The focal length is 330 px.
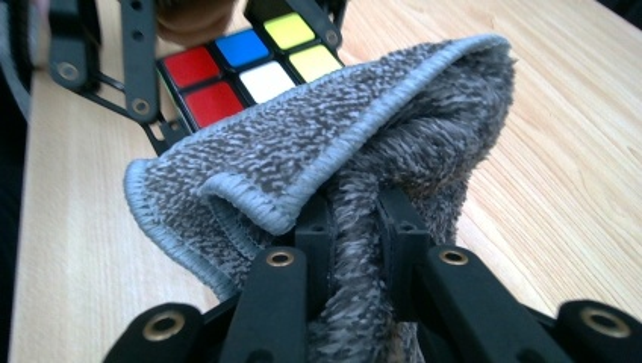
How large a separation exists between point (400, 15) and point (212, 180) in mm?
335

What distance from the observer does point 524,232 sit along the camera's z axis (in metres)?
0.210

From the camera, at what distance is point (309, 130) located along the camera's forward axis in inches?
3.04

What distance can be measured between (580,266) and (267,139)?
220 millimetres

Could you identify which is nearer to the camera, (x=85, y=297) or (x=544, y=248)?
(x=85, y=297)

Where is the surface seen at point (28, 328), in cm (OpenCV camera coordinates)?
(-13.4, 6.8, 15.0)

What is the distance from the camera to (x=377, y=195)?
85mm

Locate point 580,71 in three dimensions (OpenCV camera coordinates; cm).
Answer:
(25.4, -10.7, 31.8)

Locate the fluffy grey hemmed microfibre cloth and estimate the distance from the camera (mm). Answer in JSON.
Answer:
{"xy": [341, 174], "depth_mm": 83}

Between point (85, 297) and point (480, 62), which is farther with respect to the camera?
point (85, 297)

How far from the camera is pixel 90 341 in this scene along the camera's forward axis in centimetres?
15.0

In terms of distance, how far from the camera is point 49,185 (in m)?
0.191

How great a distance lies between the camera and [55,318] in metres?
0.154

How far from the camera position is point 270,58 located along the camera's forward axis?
0.118m

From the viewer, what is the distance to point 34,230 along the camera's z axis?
0.574 feet

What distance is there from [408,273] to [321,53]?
0.086 meters

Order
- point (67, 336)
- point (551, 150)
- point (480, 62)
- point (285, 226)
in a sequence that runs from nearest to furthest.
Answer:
point (285, 226) → point (480, 62) → point (67, 336) → point (551, 150)
